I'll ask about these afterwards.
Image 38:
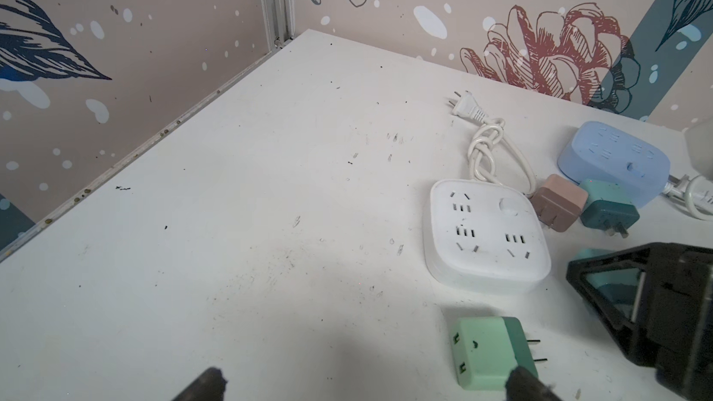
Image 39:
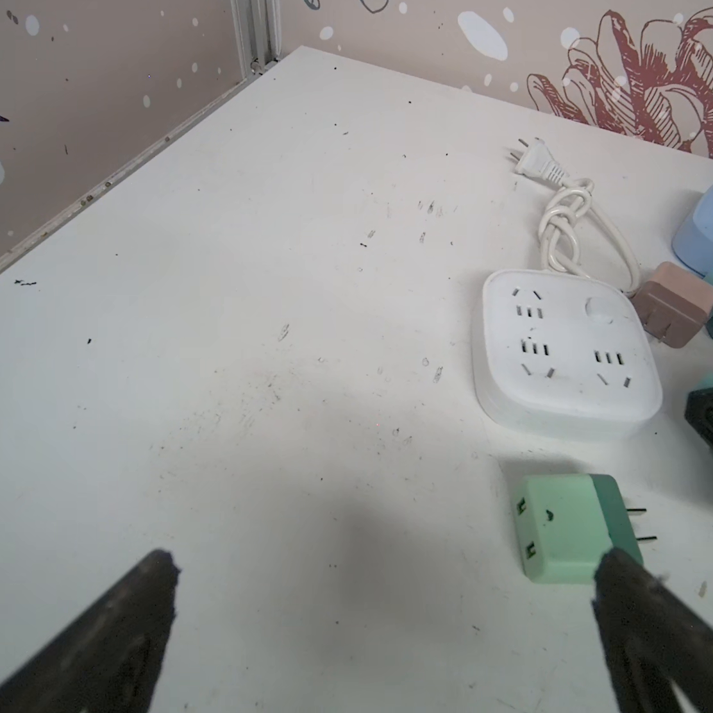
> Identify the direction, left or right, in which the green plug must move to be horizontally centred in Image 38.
left
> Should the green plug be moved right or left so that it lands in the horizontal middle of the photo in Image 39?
left
